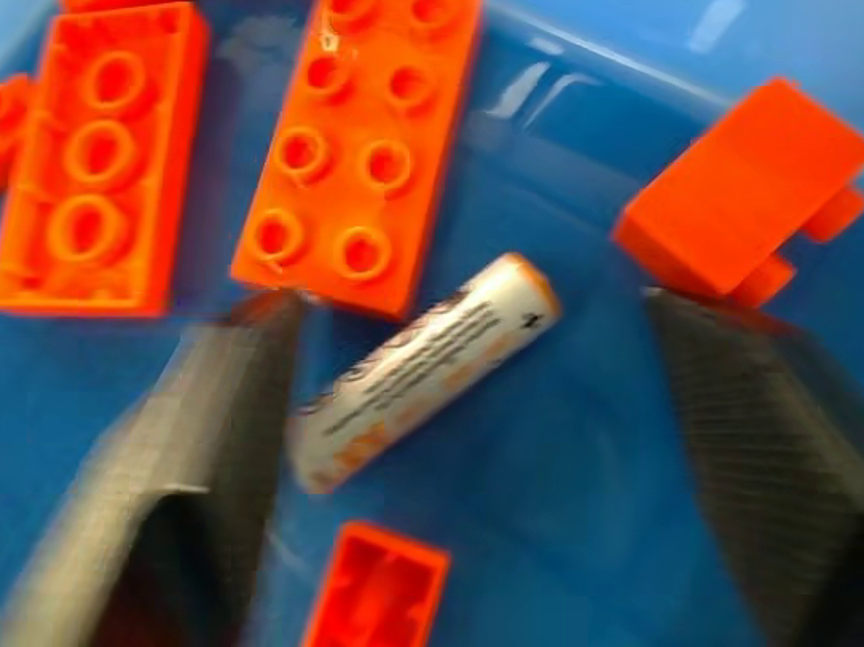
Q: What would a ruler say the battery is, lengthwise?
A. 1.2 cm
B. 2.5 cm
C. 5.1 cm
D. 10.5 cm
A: C
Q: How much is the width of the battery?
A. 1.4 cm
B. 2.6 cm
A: A
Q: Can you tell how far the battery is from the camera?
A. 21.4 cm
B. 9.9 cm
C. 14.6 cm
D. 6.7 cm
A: B
